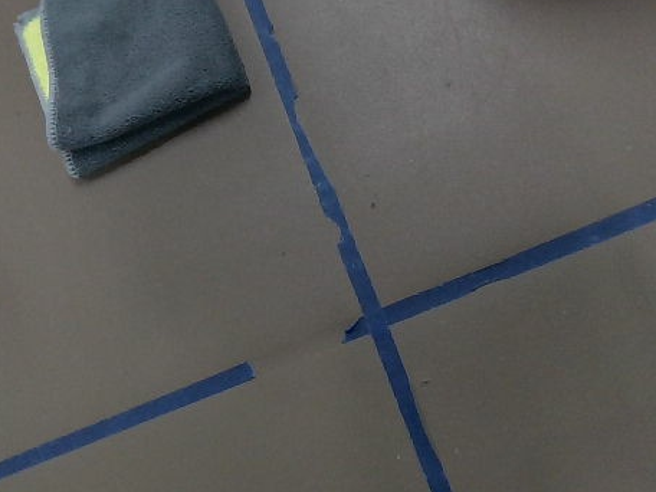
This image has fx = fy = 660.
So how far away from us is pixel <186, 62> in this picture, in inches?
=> approx. 14.8 in
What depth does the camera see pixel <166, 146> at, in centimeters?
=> approx. 38.9 cm
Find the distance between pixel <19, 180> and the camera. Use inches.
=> approx. 16.1 in
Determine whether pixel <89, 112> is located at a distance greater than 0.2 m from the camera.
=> yes
